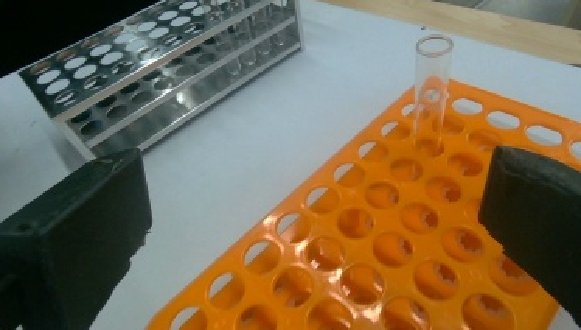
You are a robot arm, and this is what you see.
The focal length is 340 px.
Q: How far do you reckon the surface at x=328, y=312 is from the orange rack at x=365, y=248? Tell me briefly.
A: It comes to 3.4 centimeters.
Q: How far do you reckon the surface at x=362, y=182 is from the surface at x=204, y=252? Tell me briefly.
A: It comes to 11.9 centimeters.
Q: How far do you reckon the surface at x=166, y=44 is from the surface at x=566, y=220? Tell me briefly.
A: It comes to 28.9 centimeters.
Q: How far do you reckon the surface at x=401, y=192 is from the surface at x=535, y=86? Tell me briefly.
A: It comes to 19.9 centimeters.
